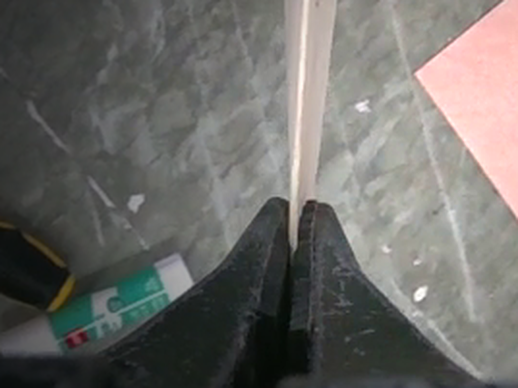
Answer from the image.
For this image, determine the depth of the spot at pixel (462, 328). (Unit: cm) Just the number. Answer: 41.3
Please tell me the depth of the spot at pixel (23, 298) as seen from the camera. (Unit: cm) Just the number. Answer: 34.8
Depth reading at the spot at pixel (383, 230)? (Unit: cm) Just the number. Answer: 40.0
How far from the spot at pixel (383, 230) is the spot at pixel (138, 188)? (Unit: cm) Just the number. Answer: 11.7
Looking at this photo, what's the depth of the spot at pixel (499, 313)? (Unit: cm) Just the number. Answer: 41.7
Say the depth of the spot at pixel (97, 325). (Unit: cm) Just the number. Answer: 35.8
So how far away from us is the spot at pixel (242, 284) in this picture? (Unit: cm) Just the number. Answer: 10.4
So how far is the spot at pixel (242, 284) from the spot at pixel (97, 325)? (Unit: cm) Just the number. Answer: 26.6
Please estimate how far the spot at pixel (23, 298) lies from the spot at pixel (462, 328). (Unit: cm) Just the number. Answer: 20.7
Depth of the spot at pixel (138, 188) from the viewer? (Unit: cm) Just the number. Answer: 37.5
